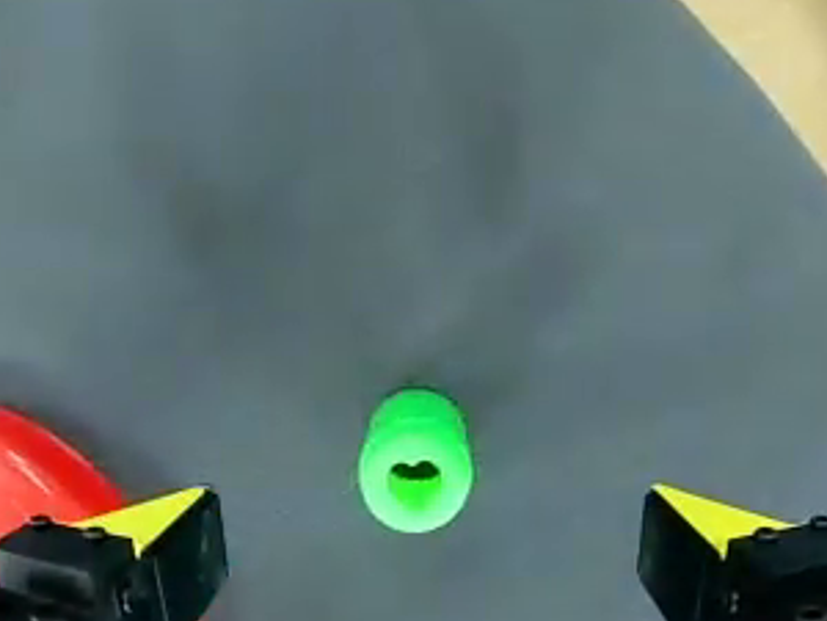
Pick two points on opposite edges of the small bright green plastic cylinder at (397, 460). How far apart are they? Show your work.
True span ≈ 2.4 cm
Edge pixels: (359, 460), (470, 460)
Span in pixels = 470 - 359 = 111 px
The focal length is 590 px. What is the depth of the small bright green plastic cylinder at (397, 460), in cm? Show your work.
Distance from the camera = focal length × true span / span in pixels = 590 × 2.4 / 111 = 12.8 cm
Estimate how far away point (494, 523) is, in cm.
16.6
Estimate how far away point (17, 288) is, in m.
0.163
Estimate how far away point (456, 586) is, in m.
0.164
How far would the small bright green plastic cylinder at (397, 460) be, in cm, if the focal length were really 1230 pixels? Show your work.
Distance from the camera = focal length × true span / span in pixels = 1230 × 2.4 / 111 = 26.6 cm
